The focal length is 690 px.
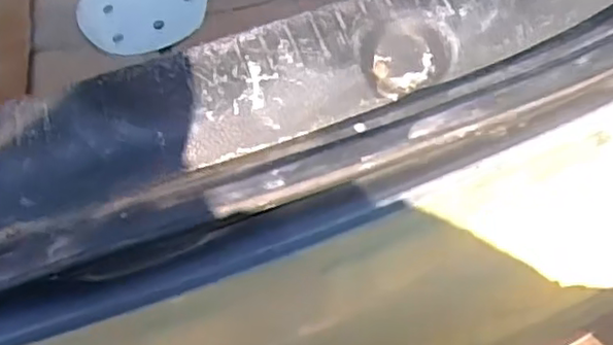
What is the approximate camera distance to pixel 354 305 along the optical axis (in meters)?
0.295

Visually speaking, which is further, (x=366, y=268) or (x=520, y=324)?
(x=520, y=324)

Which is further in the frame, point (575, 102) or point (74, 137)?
point (575, 102)

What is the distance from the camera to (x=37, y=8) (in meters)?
0.612

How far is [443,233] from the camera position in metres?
0.306

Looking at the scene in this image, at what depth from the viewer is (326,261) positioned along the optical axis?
29.8cm

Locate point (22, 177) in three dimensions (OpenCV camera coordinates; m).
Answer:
(-0.120, 0.002, 0.282)

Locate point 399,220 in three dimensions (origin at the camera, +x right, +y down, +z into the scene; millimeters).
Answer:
(40, 21, 304)

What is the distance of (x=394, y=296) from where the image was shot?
30.0 cm

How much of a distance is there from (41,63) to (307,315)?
0.386 m

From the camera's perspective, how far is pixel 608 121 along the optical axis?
1.094ft

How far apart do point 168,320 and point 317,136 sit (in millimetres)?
102

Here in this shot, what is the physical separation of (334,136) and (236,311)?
8.7 centimetres

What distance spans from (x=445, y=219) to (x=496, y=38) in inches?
3.57

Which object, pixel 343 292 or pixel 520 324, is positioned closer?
pixel 343 292

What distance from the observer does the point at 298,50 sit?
12.31 inches

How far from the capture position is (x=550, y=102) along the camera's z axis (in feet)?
1.057

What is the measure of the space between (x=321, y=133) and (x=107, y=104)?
95 mm

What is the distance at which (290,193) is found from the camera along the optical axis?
0.285 metres

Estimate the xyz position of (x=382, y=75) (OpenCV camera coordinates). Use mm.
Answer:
(35, -45, 323)

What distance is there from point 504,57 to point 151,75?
166 millimetres
